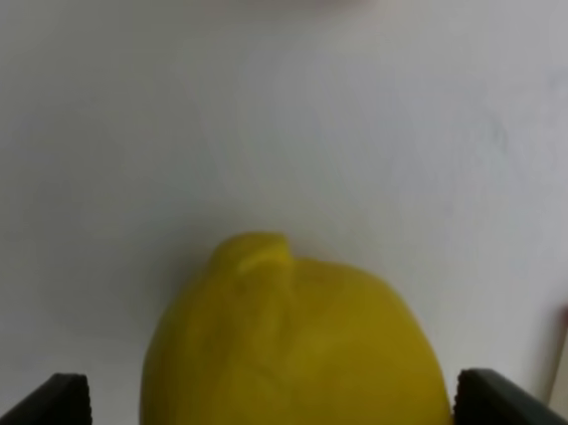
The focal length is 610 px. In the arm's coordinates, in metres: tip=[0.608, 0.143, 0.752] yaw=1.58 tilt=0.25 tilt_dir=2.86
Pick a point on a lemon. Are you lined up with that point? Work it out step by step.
Lemon: at (298, 373)
Where the gripper would land: (269, 393)
Offset right in the picture ~ 0.001 m
Offset up in the picture ~ 0.015 m
Picture right, in the arm's axes = (cos(yaw), sin(yaw)) = (cos(1.58), sin(1.58)) = (-0.009, 1.000)
Picture up, in the arm's axes = (-sin(yaw), cos(yaw)) = (-1.000, -0.009)
Move = offset right * picture right + offset up * picture up = 0.001 * (-0.009, 1.000) + 0.015 * (-1.000, -0.009) = (-0.015, 0.001) m
Target = tip + move = (0.608, 0.143) + (-0.015, 0.001) = (0.593, 0.144) m
Distance to move = sqrt((-0.015)**2 + 0.001**2) = 0.015 m
Lined up (within 0.02 m)? 0.015 < 0.02, so yes
